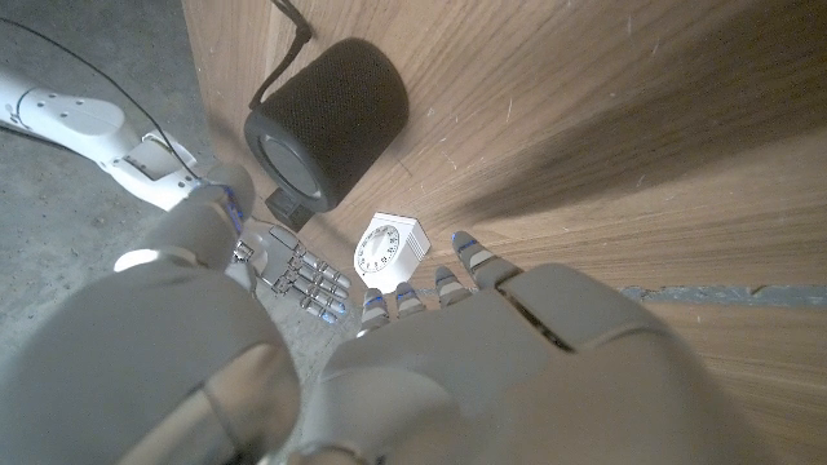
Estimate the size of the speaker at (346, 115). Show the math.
Actual size ≈ 12.1 cm
Opposite edges: (271, 176), (398, 74)
Size in pixels = √((398 − 271)² + (176 − 74)²) = 163 px
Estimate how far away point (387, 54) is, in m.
0.215
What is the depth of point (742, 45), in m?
0.113
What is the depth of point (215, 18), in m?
0.303
